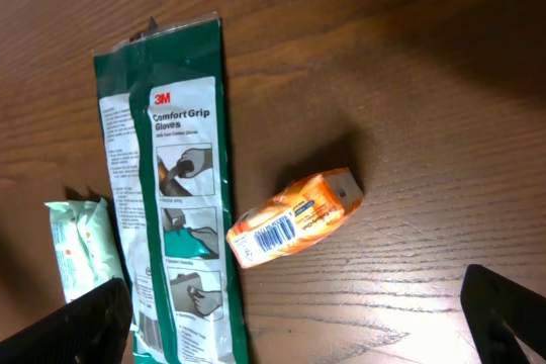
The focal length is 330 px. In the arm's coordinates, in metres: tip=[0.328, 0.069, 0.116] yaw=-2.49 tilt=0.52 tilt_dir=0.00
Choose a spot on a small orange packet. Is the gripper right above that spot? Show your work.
Small orange packet: at (298, 216)
Going straight down, the gripper lands at: (371, 213)
Offset right in the picture ≈ -0.028 m
Offset up in the picture ≈ 0.006 m
Picture right, in the arm's axes = (cos(yaw), sin(yaw)) = (cos(-2.49), sin(-2.49)) = (-0.795, -0.606)
Picture up, in the arm's axes = (-sin(yaw), cos(yaw)) = (0.606, -0.795)
Move = offset right × picture right + offset up × picture up = -0.028 × (-0.795, -0.606) + 0.006 × (0.606, -0.795) = (0.026, 0.012) m
New position = tip + move = (0.328, 0.069) + (0.026, 0.012) = (0.354, 0.081) m
Distance to move = √(0.026² + 0.012²) = 0.029 m
Lined up (within 0.02 m)? 0.029 ≥ 0.02, so no
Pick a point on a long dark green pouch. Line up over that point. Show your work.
Long dark green pouch: at (160, 71)
Going straight down, the gripper lands at: (371, 213)
Offset right in the picture ≈ -0.162 m
Offset up in the picture ≈ 0.098 m
Picture right, in the arm's axes = (cos(yaw), sin(yaw)) = (cos(-2.49), sin(-2.49)) = (-0.795, -0.606)
Picture up, in the arm's axes = (-sin(yaw), cos(yaw)) = (0.606, -0.795)
Move = offset right × picture right + offset up × picture up = -0.162 × (-0.795, -0.606) + 0.098 × (0.606, -0.795) = (0.188, 0.020) m
New position = tip + move = (0.328, 0.069) + (0.188, 0.020) = (0.516, 0.089) m
Distance to move = √(0.188² + 0.020²) = 0.189 m
Lined up before the move (within 0.02 m)? 0.189 ≥ 0.02, so no
